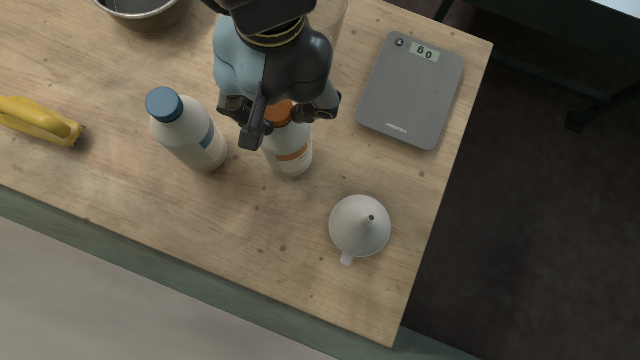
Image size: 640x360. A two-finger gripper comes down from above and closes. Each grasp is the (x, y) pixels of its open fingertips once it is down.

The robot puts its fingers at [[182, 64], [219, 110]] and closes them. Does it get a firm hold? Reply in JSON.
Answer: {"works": false, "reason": "misses"}

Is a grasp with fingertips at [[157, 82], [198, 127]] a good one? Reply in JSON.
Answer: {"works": true}

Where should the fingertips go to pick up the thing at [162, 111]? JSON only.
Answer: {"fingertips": [[147, 121], [180, 90]]}

